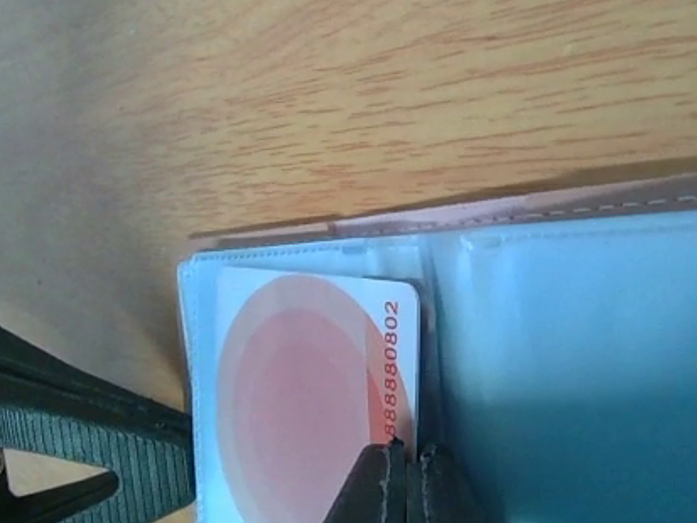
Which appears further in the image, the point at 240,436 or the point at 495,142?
the point at 240,436

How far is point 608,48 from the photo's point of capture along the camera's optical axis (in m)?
0.08

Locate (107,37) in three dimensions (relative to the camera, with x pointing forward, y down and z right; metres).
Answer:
(0.192, -0.064, -0.068)

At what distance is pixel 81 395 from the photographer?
0.14 metres

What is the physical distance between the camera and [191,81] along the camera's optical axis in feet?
0.51

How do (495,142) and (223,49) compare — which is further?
(223,49)

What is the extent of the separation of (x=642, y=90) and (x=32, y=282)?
238mm

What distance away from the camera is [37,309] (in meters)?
0.25

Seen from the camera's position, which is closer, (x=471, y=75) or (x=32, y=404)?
(x=471, y=75)

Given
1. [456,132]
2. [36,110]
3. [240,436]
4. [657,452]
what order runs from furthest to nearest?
[36,110] > [240,436] > [456,132] > [657,452]

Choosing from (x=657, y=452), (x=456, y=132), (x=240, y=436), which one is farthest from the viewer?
(x=240, y=436)

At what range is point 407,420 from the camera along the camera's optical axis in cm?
10.0

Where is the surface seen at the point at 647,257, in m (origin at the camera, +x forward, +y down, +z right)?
(0.073, 0.000, 0.034)

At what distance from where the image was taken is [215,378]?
14.1 centimetres

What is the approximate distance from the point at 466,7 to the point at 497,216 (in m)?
0.03

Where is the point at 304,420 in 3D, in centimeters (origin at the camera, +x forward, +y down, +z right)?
(11.9, 2.8, -0.8)

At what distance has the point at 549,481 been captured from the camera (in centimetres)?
8.5

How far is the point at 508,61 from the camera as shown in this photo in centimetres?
8.8

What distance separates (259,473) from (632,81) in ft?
0.32

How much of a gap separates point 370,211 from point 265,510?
6.2 centimetres

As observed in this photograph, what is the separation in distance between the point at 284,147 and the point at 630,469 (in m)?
0.08

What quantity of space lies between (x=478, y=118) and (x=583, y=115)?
0.02m

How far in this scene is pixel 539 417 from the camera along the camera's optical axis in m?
0.09
